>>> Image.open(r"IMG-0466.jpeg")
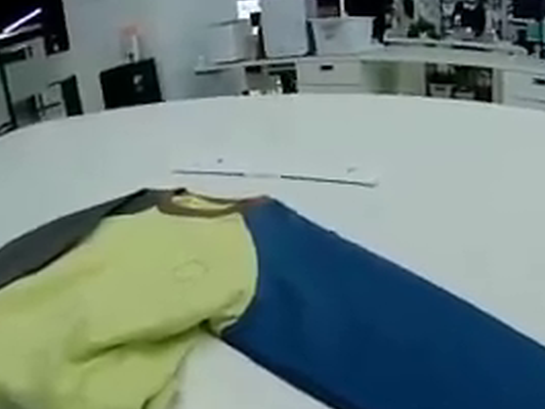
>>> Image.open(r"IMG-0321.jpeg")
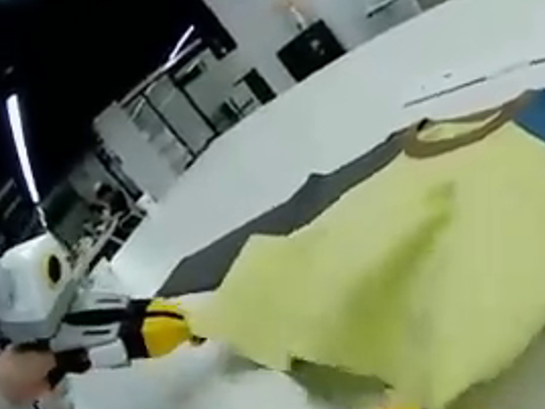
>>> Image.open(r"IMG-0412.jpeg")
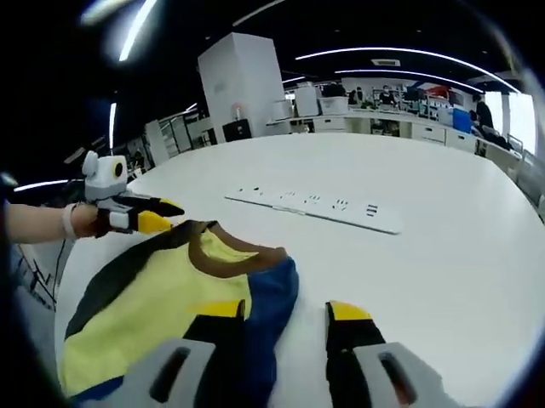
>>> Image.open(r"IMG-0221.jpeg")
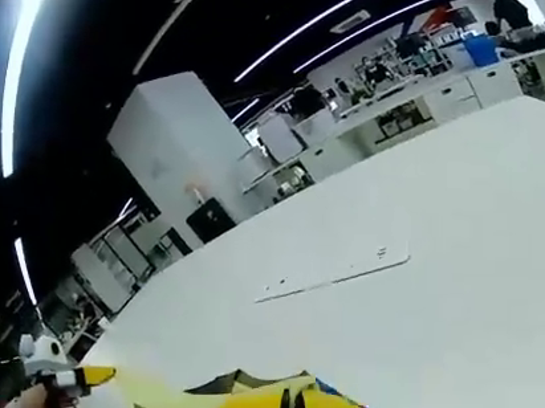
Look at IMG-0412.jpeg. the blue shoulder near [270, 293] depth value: 131 mm
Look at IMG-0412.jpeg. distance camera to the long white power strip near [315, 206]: 243 mm
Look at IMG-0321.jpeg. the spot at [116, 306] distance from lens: 360 mm
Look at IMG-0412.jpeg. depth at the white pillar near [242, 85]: 2038 mm
